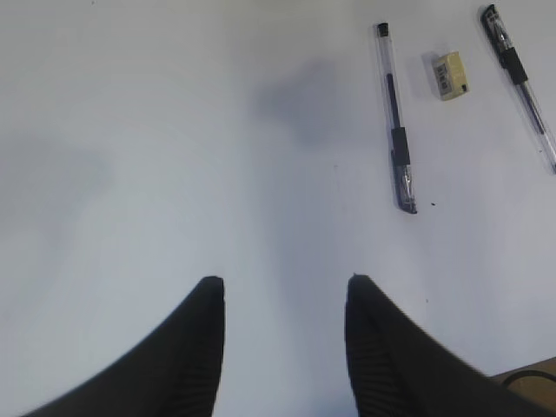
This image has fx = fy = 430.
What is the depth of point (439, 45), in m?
0.35
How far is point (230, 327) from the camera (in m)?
0.31
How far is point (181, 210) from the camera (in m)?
0.31
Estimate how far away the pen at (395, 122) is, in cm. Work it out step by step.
True size ≈ 15.0 cm
Edges: (382, 23), (408, 212)
Size in pixels = √((408 − 382)² + (212 − 23)²) = 191 px
Depth = focal length × true size / size in pixels = 430 × 15.0 / 191 = 33.8 cm
